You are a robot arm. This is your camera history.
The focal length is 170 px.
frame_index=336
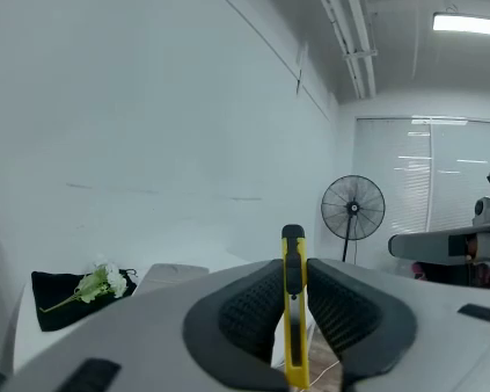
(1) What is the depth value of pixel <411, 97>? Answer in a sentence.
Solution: It's about 138 centimeters away.
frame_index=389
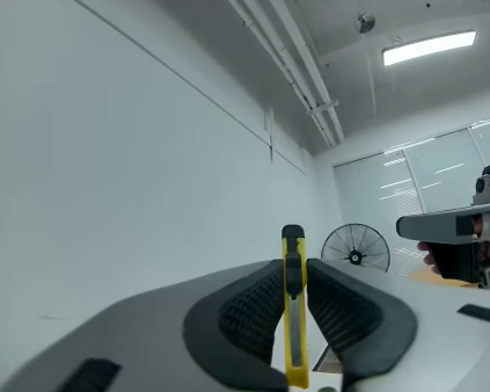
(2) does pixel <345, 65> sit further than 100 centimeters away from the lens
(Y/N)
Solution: Y
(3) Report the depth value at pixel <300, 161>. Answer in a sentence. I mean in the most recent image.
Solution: The depth is 199 centimeters.
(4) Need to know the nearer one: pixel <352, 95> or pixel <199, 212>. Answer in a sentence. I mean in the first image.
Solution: The closer one is pixel <199, 212>.
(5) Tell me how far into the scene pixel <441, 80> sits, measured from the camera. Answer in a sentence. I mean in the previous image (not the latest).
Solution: It's 104 centimeters away.
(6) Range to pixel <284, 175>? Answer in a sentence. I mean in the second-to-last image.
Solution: The depth is 131 centimeters.
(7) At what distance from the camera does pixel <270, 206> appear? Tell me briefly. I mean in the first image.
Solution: Close to 124 centimeters.
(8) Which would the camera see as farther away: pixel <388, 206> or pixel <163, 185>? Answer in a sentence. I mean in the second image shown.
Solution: I'd go with pixel <388, 206>.
